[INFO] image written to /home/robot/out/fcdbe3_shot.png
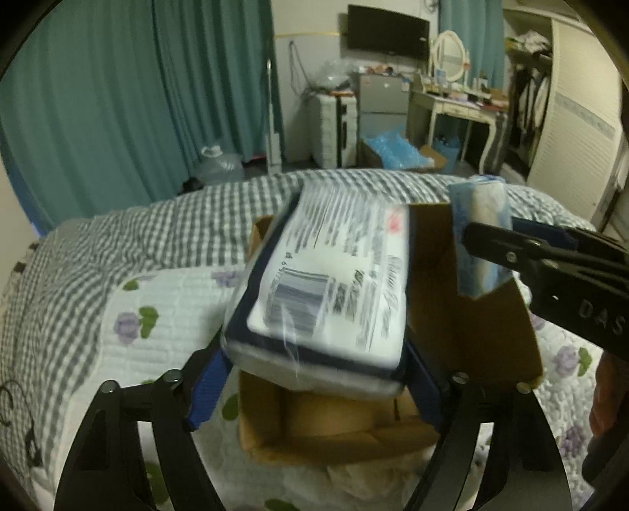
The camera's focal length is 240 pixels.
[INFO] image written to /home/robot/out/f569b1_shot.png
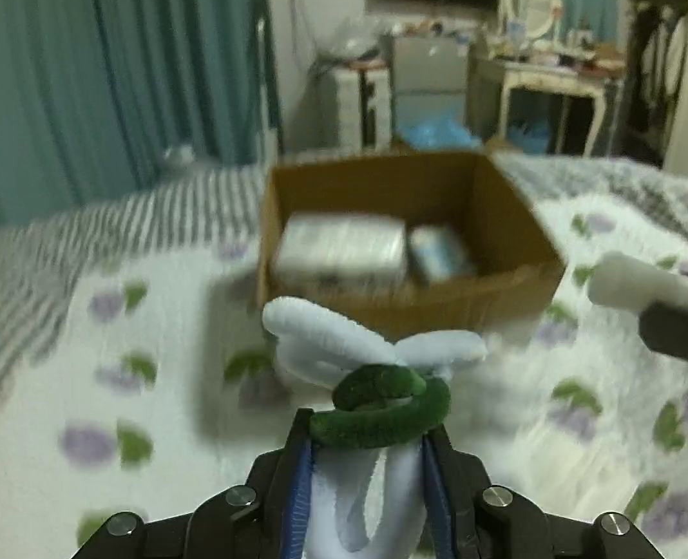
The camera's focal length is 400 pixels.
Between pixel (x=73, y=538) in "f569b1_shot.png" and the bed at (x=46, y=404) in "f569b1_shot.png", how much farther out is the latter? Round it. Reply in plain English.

The additional distance from the camera to the bed at (x=46, y=404) in "f569b1_shot.png", beyond pixel (x=73, y=538) in "f569b1_shot.png", is 8 centimetres.

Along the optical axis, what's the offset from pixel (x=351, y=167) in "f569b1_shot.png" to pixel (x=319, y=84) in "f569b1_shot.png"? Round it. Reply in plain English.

Behind pixel (x=351, y=167) in "f569b1_shot.png", at a greater camera distance, sits pixel (x=319, y=84) in "f569b1_shot.png", by 156 centimetres.

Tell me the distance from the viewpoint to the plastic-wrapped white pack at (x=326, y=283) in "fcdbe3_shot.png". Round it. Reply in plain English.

The range from the camera to the plastic-wrapped white pack at (x=326, y=283) in "fcdbe3_shot.png" is 11 centimetres.

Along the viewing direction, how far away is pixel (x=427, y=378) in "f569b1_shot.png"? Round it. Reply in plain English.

The z-distance from the camera to pixel (x=427, y=378) in "f569b1_shot.png" is 11 centimetres.

